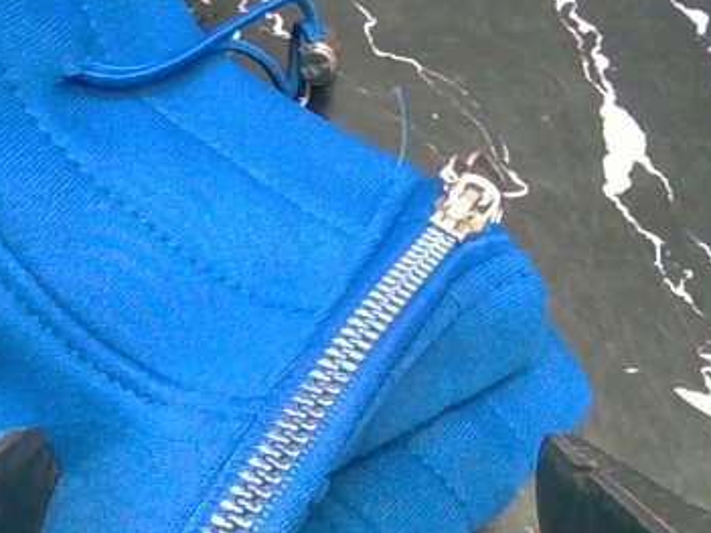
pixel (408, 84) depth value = 23.3 cm
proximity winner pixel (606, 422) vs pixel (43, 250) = pixel (43, 250)
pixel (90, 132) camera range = 17.5 cm
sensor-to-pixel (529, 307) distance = 17.1 cm
